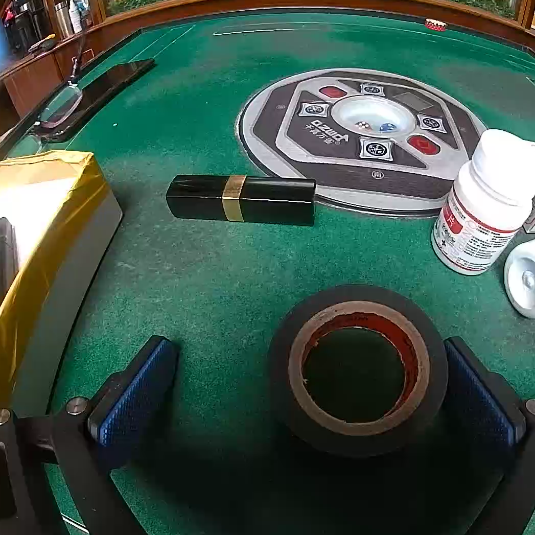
(1) Were both items moved onto the same ray from the camera without changing their distances, which would be the occluder, the black tape roll or the phone? Format: JSON
Solution: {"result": "the black tape roll"}
(2) Relative to the black tape roll, is steering to the right a move toward or away from it? Format: JSON
Solution: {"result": "toward"}
(3) Of right or left, which half of the picture contains the upright white pill bottle located at <484, 202>? Format: JSON
Solution: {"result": "right"}
(4) Considering only the black lipstick tube and the phone, is the black lipstick tube in the background or the foreground? Format: JSON
Solution: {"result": "the foreground"}
(5) Is the black tape roll less or more of a hazard to an arm working on the right side of the view than to one on the left? Format: JSON
Solution: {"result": "more"}
(6) Dragging the upright white pill bottle located at <484, 202> to the left in the image: away from the centre or toward the centre? Format: JSON
Solution: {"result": "toward the centre"}
